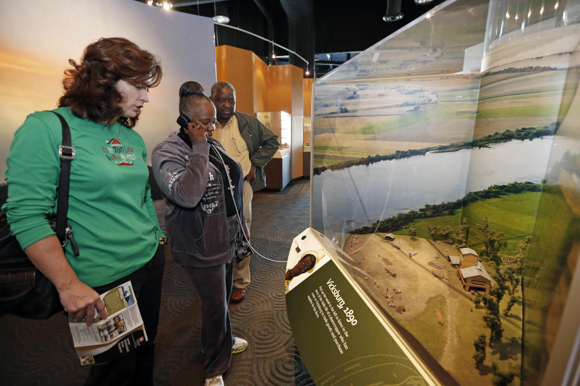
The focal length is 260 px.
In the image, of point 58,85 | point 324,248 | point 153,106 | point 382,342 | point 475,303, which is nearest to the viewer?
point 475,303

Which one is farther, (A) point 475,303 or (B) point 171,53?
(B) point 171,53

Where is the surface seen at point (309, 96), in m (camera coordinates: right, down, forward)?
(0.64, -3.27, 8.73)

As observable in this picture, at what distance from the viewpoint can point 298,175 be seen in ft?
26.3

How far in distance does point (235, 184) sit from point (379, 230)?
769 mm

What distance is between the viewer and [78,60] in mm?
2352

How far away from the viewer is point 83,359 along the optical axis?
0.85m

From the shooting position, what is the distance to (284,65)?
6.61m

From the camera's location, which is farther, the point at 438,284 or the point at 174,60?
the point at 174,60

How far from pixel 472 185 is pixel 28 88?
114 inches

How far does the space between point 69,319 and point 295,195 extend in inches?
212

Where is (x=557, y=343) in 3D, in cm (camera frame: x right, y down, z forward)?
(37, 21, 36)

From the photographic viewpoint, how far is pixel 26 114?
2.00m

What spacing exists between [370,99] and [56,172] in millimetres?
1026

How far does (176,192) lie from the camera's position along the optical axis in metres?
1.03

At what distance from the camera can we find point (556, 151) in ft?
1.45

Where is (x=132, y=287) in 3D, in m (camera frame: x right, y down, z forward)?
(-0.57, 0.34, 0.94)

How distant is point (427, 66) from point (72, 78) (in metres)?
1.15

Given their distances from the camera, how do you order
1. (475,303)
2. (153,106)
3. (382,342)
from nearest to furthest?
1. (475,303)
2. (382,342)
3. (153,106)

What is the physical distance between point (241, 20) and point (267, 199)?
5334 millimetres

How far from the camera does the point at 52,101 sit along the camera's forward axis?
6.93ft

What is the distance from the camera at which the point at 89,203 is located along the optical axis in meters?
0.85

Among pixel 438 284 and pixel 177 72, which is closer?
pixel 438 284
